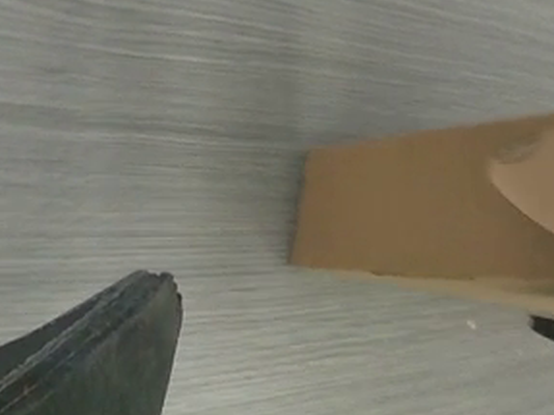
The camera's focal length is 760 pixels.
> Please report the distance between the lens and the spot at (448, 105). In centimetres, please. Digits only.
44.1
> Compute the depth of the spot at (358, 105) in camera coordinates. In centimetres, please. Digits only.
40.2
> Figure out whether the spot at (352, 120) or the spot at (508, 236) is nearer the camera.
spot at (508, 236)
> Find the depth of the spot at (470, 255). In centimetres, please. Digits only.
26.3
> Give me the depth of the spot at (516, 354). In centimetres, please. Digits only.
46.8
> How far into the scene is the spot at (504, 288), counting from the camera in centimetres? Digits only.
26.3
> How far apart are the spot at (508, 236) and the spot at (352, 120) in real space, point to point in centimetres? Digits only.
16.6
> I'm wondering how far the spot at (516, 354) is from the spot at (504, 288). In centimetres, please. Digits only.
22.6
